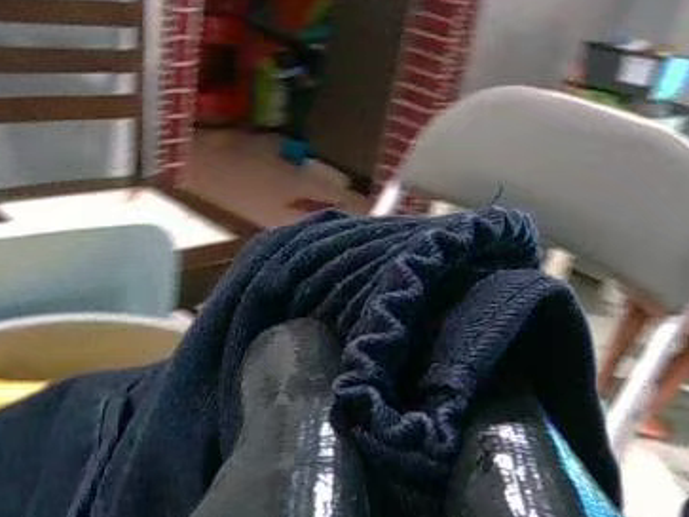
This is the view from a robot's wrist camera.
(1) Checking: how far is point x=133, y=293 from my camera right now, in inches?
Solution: 27.2
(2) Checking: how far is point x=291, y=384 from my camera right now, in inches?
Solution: 3.0
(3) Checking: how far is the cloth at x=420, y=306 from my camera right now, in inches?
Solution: 3.2
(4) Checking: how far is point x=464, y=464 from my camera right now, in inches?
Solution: 2.6
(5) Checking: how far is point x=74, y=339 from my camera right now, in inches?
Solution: 23.6
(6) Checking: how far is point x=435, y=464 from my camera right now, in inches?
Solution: 2.6
